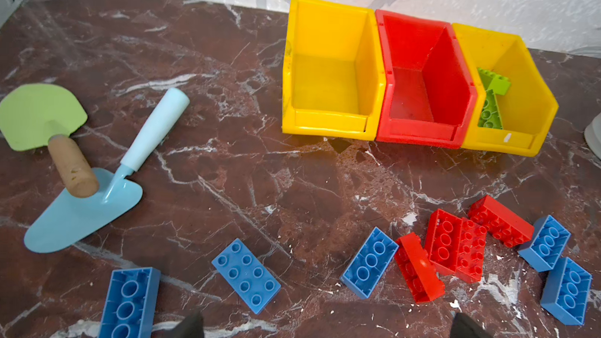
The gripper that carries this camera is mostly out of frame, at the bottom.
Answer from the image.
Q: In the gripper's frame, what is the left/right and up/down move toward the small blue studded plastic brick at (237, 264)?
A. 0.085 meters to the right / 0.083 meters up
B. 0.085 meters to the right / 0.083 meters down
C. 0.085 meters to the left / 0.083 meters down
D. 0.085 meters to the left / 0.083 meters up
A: C
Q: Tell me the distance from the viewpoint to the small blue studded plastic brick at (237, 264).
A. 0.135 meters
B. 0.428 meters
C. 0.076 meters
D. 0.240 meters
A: D
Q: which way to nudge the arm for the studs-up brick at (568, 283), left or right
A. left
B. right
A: B
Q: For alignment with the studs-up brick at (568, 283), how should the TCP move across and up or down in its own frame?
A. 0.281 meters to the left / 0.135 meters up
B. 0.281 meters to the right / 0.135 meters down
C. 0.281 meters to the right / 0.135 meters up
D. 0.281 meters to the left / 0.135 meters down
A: B
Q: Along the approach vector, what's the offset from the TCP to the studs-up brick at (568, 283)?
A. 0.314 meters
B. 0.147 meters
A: B
